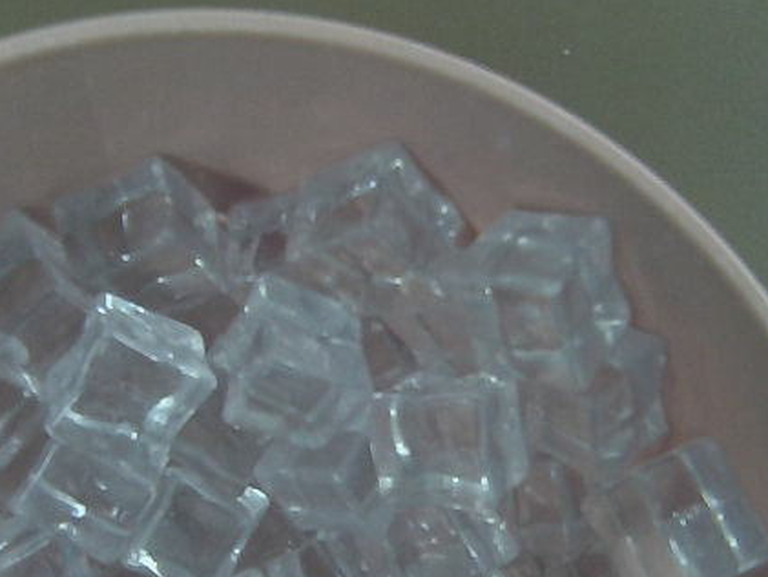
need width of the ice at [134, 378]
About 2.6 centimeters

